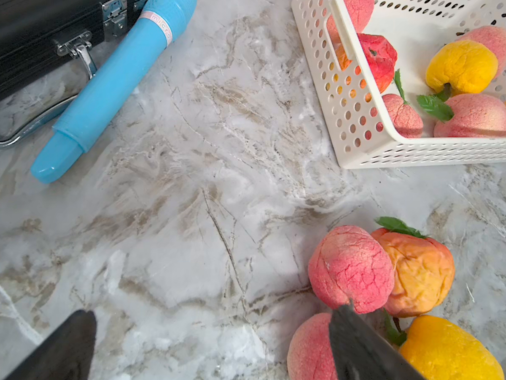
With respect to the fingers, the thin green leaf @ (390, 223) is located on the right.
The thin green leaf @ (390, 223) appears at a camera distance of 26 cm.
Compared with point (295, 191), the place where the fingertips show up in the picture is lower.
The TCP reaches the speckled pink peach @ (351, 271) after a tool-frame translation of 10 cm to the right, 8 cm down and 9 cm forward.
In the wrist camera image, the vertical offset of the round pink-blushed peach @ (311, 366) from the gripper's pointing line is 11 cm down.
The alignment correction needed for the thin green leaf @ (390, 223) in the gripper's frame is 16 cm to the right and 8 cm down.
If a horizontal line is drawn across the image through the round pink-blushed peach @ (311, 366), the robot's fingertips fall above it.
